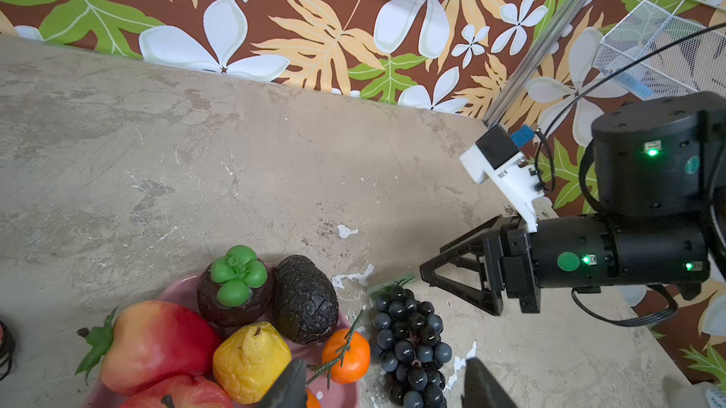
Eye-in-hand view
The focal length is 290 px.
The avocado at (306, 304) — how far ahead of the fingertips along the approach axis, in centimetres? Looks like 12.6 centimetres.
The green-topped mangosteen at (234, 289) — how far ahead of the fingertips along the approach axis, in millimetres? The green-topped mangosteen at (234, 289): 116 millimetres.
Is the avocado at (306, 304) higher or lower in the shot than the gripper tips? In the shot, the avocado at (306, 304) appears higher than the gripper tips.
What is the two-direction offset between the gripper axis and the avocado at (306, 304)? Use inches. To line the gripper up with the avocado at (306, 304) in its own frame, it should move 2.7 inches left and 3.5 inches down.
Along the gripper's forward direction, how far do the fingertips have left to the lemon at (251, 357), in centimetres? About 8.1 centimetres along the axis.
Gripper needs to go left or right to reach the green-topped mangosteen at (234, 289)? It's left for the green-topped mangosteen at (234, 289).
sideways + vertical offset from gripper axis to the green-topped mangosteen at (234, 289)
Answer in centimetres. The sideways and vertical offset from the gripper's axis to the green-topped mangosteen at (234, 289) is 12.0 centimetres left and 6.6 centimetres down.
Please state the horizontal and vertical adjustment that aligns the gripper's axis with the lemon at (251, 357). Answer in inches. Aligning the claw with the lemon at (251, 357) in the end effector's frame takes 3.9 inches left and 3.8 inches down.
